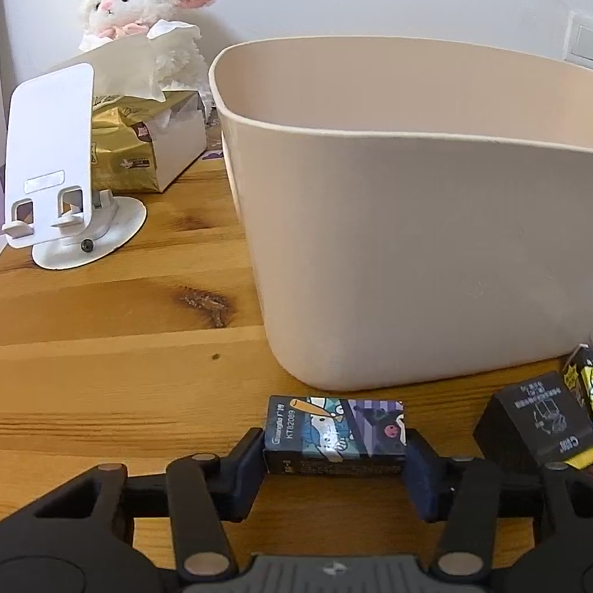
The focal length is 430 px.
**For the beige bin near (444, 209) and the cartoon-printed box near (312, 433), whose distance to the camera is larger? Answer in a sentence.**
The cartoon-printed box is the more distant one.

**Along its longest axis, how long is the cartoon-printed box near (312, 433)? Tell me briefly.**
Roughly 0.047 meters at its longest.

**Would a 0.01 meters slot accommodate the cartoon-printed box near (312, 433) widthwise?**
Nope.

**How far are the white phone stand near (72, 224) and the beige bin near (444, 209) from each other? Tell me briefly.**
Estimated: 0.217 meters.

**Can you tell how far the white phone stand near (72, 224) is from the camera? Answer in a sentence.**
The white phone stand near (72, 224) sits about 0.217 meters away.

